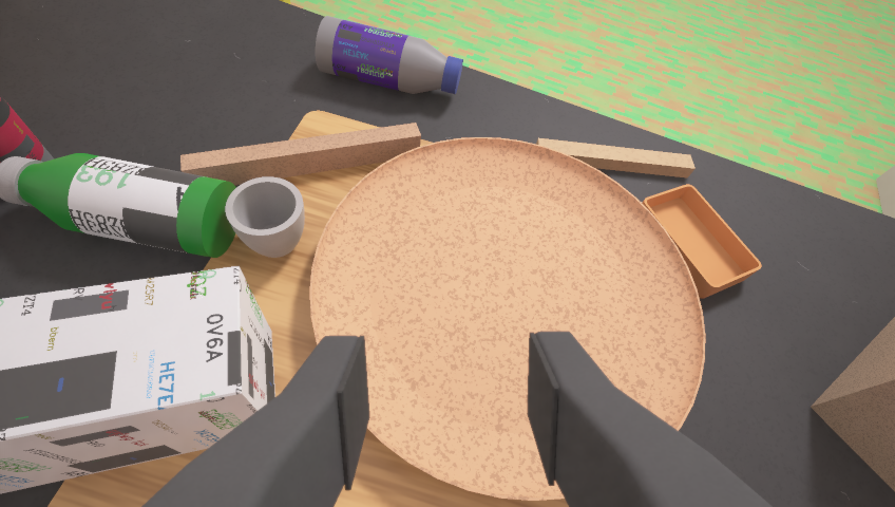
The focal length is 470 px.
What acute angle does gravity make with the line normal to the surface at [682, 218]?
0 deg
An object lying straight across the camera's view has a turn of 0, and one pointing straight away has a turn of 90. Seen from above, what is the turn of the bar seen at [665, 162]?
1 deg
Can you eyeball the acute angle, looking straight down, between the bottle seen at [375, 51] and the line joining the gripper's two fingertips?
13 deg
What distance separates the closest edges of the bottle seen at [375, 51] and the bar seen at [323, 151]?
5 cm
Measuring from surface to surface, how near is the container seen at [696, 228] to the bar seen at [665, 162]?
3 cm
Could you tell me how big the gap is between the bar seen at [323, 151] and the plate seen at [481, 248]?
1 cm
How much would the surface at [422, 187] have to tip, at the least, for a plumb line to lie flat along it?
73 deg
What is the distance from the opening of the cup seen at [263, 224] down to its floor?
4 cm
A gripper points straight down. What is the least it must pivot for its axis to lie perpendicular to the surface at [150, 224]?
58 deg
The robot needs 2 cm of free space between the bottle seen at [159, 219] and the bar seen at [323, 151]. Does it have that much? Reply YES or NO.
NO
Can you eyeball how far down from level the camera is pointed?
57 deg
